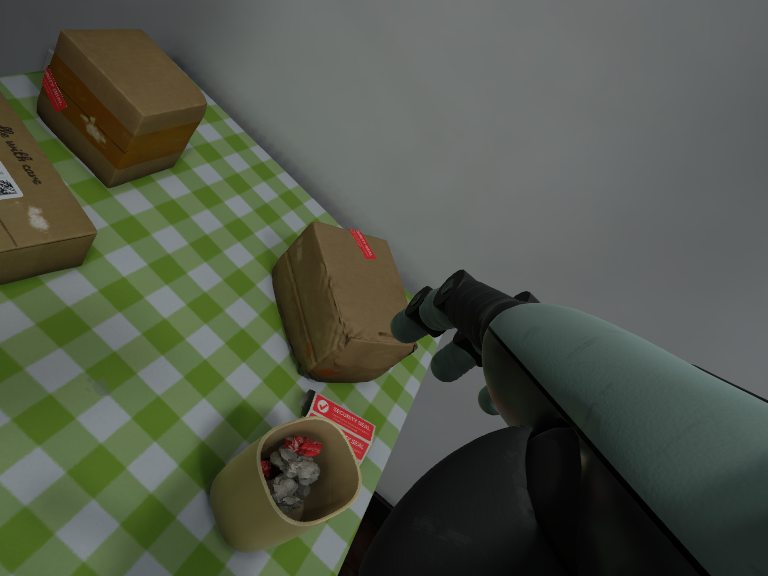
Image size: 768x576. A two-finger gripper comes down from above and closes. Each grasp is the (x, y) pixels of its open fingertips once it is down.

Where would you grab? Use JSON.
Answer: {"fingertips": [[257, 435], [301, 540]]}

